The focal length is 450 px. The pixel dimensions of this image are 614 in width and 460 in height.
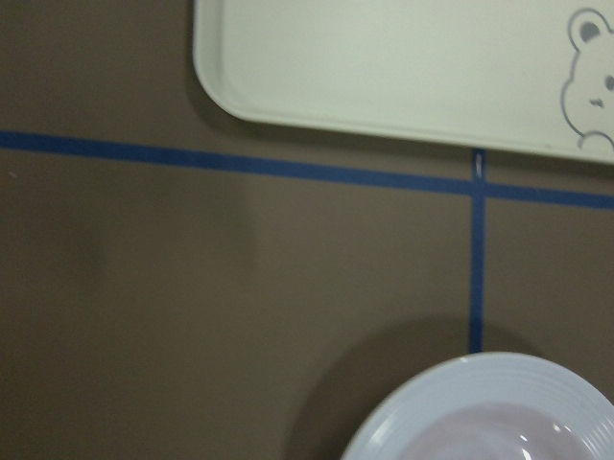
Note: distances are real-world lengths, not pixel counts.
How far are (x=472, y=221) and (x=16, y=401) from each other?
29.9 centimetres

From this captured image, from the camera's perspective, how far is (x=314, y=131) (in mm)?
287

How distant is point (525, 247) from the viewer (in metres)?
0.303

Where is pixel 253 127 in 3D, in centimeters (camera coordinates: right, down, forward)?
(-3.4, -6.6, 28.1)

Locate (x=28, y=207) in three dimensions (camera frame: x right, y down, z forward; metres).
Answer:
(-0.163, -0.015, 0.260)

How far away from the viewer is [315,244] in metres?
0.282

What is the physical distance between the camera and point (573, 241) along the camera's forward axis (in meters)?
0.308

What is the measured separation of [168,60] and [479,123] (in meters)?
0.205

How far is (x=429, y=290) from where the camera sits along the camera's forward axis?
11.46 inches

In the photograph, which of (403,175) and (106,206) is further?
(403,175)

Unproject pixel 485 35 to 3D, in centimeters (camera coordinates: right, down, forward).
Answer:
(12.2, -13.5, 30.4)

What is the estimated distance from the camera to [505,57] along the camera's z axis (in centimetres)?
30.5

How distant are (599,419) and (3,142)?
39.8 cm

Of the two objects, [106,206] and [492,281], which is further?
[492,281]

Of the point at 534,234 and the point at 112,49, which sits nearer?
the point at 112,49

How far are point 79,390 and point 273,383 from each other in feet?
0.370

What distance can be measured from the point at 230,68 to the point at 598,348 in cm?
30.8

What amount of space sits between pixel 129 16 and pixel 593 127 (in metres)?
0.317

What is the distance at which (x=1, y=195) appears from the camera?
0.259m

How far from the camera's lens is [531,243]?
304 millimetres

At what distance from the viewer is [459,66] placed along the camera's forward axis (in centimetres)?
30.0
